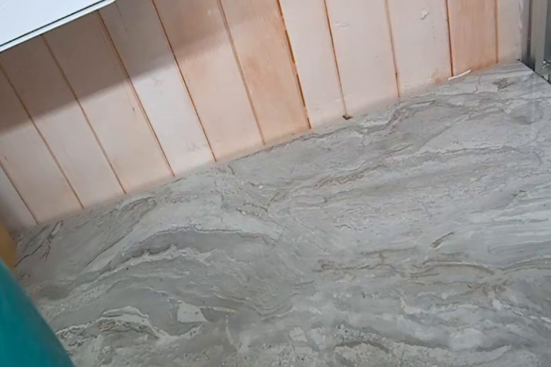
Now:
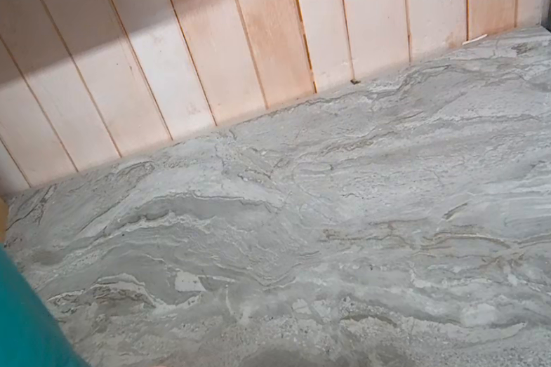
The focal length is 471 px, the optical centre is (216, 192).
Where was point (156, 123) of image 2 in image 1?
[159, 160]
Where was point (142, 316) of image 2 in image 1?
[145, 347]
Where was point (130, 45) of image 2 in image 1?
[132, 88]
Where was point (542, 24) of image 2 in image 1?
[522, 60]
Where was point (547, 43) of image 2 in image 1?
[526, 78]
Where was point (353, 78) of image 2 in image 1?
[345, 114]
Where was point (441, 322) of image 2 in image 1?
[430, 347]
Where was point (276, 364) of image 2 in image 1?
out of view
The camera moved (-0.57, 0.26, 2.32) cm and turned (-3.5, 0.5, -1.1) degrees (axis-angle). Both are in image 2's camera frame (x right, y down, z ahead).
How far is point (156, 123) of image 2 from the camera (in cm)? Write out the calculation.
Same point in image 1: (159, 160)
Lens distortion: small
Corrected for the turn = (159, 160) rotated by (3.5, -0.5, 1.1) degrees = (155, 130)
Disparity in y = 130 − 123 = 7 px, too small to triangulate
Depth ≈ 60.2 cm
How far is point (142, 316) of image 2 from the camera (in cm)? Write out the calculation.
Same point in image 1: (145, 347)
Lens distortion: small, but non-square pixels can throw off triangulation
Depth ≈ 43.0 cm
